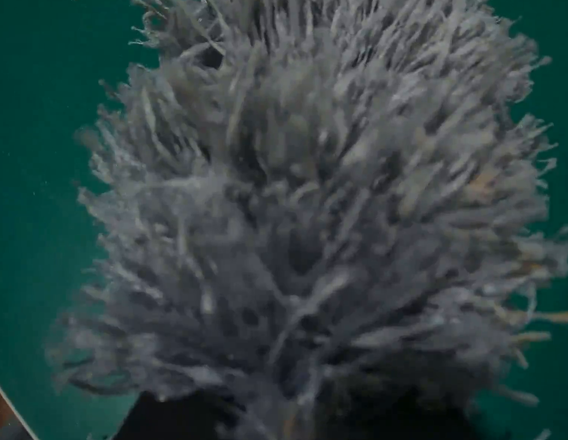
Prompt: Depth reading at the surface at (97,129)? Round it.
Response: 0.16 metres

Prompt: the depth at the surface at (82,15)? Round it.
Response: 0.20 metres

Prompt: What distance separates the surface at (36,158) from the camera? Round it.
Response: 0.15 metres

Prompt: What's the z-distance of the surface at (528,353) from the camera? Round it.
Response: 0.11 metres

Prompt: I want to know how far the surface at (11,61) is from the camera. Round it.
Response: 0.18 metres

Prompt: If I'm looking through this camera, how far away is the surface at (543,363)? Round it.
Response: 0.11 metres

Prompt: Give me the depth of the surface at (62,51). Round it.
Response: 0.18 metres

